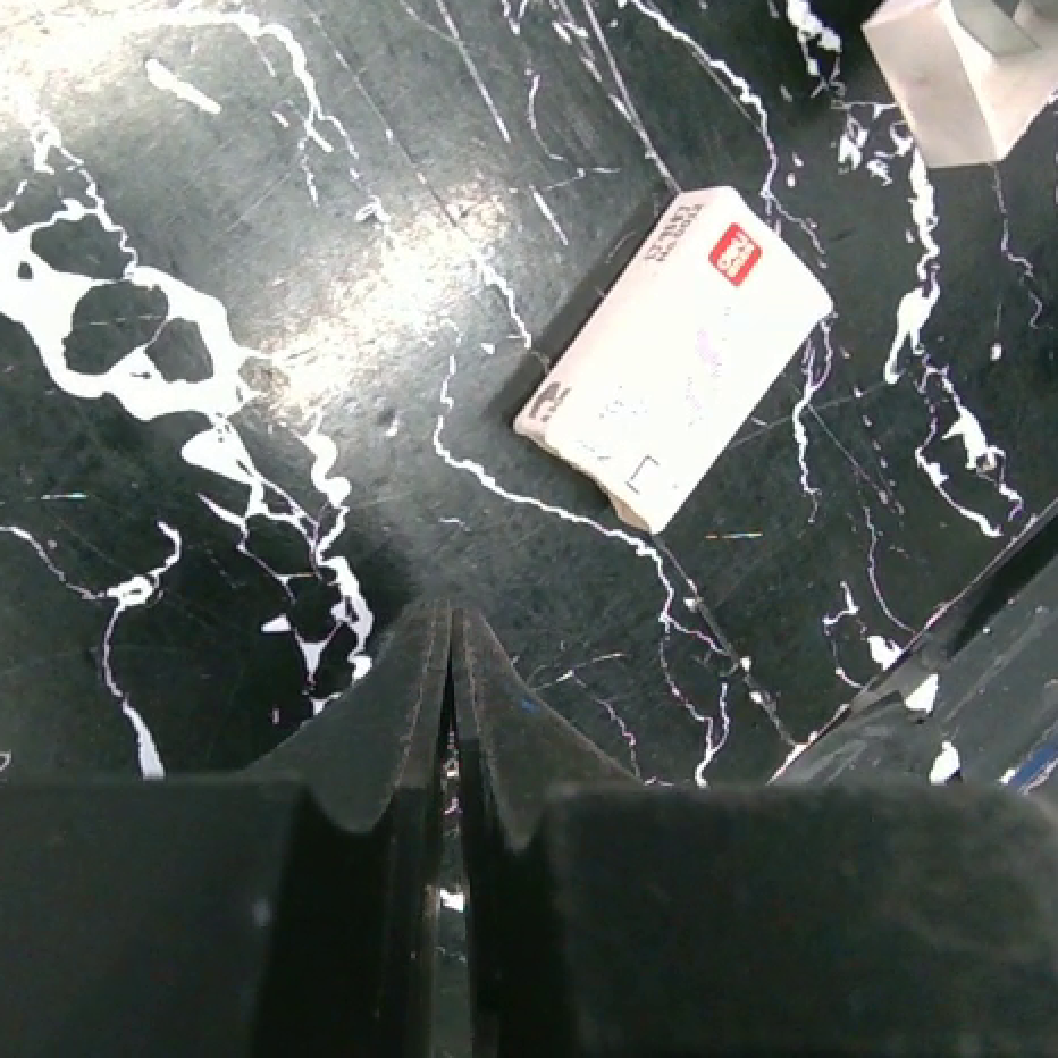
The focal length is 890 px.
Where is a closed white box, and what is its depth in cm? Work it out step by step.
Pixel: (677, 353)
Edge pixels: (586, 474), (771, 230)
Span in pixels = sqrt((771 - 586)^2 + (474 - 230)^2) = 306 px
True span ≈ 5.3 cm
Depth = focal length * true span / span in pixels = 890 * 5.3 / 306 = 15.4 cm
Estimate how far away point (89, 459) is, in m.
0.138
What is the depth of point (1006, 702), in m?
0.258
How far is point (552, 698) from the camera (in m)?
0.189
